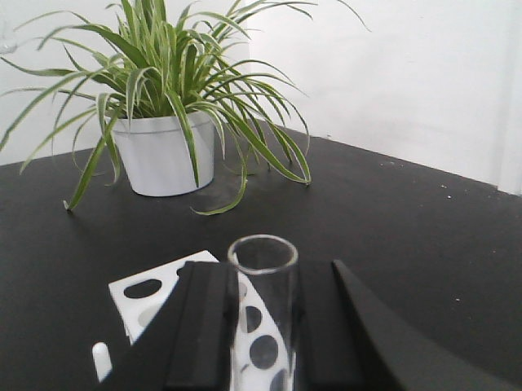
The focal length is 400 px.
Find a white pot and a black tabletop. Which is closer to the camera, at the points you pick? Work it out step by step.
White pot: at (163, 155), depth ~ 60.9 cm
Black tabletop: at (391, 220), depth ~ 51.4 cm
Compare the depths: 51.4 < 60.9
Answer: black tabletop
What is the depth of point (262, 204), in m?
0.59
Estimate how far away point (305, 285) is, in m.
0.10
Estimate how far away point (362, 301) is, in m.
0.09
